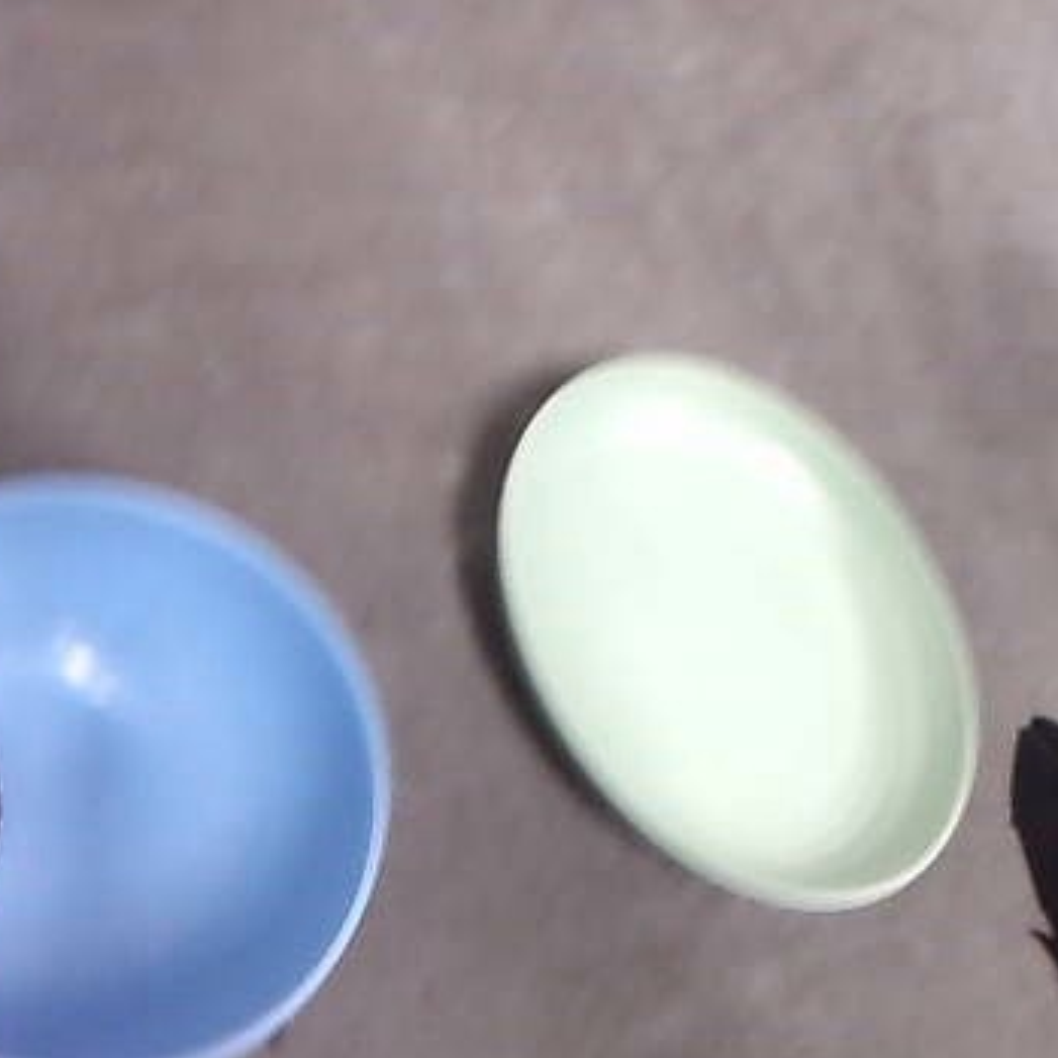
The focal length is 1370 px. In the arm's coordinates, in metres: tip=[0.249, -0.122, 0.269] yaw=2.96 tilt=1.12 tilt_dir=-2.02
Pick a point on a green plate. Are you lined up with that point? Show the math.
Green plate: at (735, 622)
Where the gripper would land if it went straight down: below the image
Offset right in the image ≈ 0.214 m
Offset up in the image ≈ 0.207 m
Image right, in the arm's axes = (cos(yaw), sin(yaw)) = (cos(2.96), sin(2.96)) = (-0.984, 0.181)
Image up, in the arm's axes = (-sin(yaw), cos(yaw)) = (-0.181, -0.984)
Move = offset right × image right + offset up × image up = 0.214 × (-0.984, 0.181) + 0.207 × (-0.181, -0.984) = (-0.248, -0.165) m
Goal = tip + move = (0.249, -0.122) + (-0.248, -0.165) = (0.001, -0.287) m
Length of the move = √((-0.248)² + (-0.165)²) = 0.298 m
Lined up (within 0.02 m)? 0.298 ≥ 0.02, so no
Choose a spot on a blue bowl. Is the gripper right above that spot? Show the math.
Blue bowl: at (168, 692)
Where the gripper would land if it went straight down: below the image
Offset right in the image ≈ 0.017 m
Offset up in the image ≈ 0.125 m
Image right, in the arm's axes = (cos(yaw), sin(yaw)) = (cos(2.96), sin(2.96)) = (-0.984, 0.181)
Image up, in the arm's axes = (-sin(yaw), cos(yaw)) = (-0.181, -0.984)
Move = offset right × image right + offset up × image up = 0.017 × (-0.984, 0.181) + 0.125 × (-0.181, -0.984) = (-0.039, -0.120) m
Goal = tip + move = (0.249, -0.122) + (-0.039, -0.120) = (0.210, -0.242) m
Length of the move = √((-0.039)² + (-0.120)²) = 0.126 m
Lined up (within 0.02 m)? 0.126 ≥ 0.02, so no
